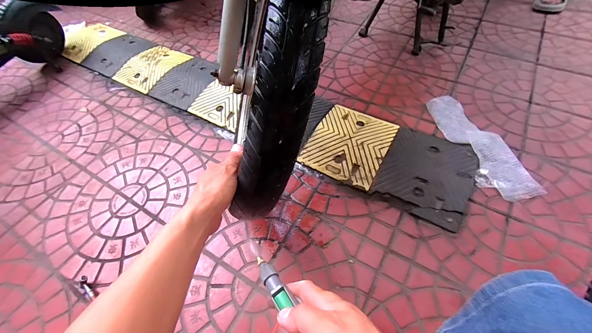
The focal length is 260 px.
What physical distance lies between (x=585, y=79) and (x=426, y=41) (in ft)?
1.969

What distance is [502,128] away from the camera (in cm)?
86.3

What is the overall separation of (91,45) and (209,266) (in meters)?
1.368

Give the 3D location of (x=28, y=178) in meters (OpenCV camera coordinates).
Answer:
(-0.916, 0.041, 0.882)

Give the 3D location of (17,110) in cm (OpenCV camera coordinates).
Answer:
(-120.1, -24.0, 111.0)

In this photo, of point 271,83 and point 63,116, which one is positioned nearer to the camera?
point 271,83

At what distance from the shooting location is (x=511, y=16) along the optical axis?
1213 mm

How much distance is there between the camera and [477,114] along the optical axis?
0.920 meters

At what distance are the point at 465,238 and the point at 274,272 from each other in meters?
0.604

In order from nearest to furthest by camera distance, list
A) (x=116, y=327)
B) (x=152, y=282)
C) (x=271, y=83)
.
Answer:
(x=116, y=327)
(x=152, y=282)
(x=271, y=83)

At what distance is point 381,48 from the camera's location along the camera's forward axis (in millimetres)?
1154

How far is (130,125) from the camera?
0.996 meters

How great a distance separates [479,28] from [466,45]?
0.155 metres

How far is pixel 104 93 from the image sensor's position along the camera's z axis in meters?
1.125

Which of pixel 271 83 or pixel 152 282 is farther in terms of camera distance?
pixel 271 83

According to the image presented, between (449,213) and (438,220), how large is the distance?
0.036 metres

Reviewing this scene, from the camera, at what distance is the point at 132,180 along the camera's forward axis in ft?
2.795

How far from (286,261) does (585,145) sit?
0.997 meters

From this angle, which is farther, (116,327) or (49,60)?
(49,60)

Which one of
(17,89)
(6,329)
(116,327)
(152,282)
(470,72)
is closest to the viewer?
(116,327)

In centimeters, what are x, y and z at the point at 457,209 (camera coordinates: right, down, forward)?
(44.5, 12.0, 70.9)

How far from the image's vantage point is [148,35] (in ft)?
4.511

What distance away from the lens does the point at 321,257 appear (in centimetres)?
67.4
